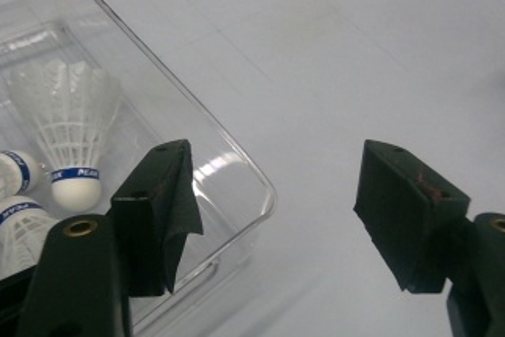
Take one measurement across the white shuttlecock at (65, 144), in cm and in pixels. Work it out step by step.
Actual size ≈ 7.9 cm
Edge pixels: (65, 63), (65, 207)
Size in the image = 207 - 63 = 144 px
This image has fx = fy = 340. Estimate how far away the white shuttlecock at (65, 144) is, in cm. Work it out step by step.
Depth = focal length × actual size / size in the image = 340 × 7.9 / 144 = 18.7 cm
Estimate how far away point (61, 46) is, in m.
0.269
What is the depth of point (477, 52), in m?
0.352
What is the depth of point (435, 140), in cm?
28.8
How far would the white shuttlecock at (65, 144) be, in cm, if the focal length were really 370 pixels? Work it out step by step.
Depth = focal length × actual size / size in the image = 370 × 7.9 / 144 = 20.3 cm
